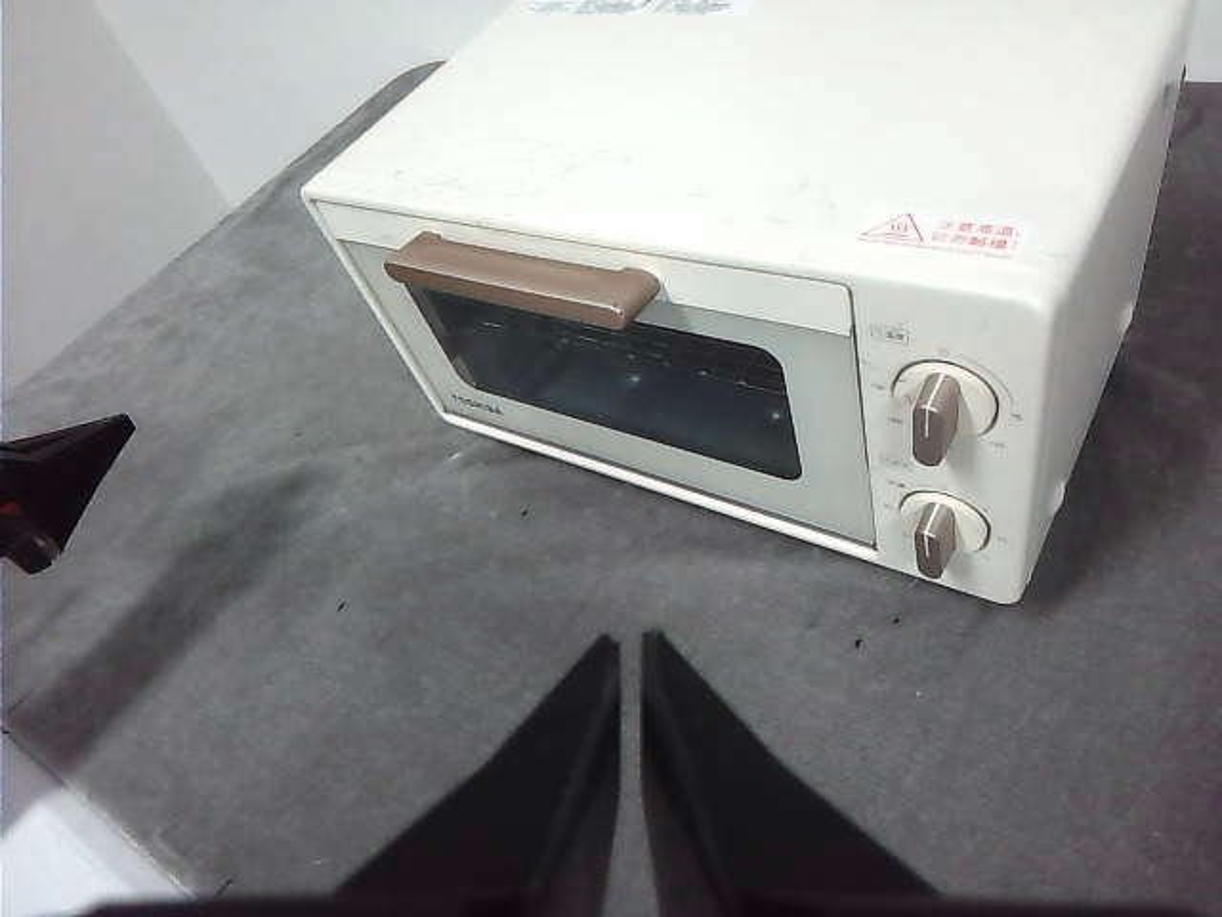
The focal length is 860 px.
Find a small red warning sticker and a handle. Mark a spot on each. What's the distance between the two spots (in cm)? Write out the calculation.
Small red warning sticker: pixel (944, 234), depth ≈ 28.6 cm
Handle: pixel (600, 297), depth ≈ 33.6 cm
Gap across the image ≈ 11.6 cm
Depth gap = 33.6 − 28.6 = 5.0 cm
Distance = √(gap across the image² + depth gap²) = √(11.6² + 5.0²) = 12.6 cm
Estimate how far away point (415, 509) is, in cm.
55.7
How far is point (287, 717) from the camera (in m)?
0.479
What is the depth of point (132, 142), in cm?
140.0
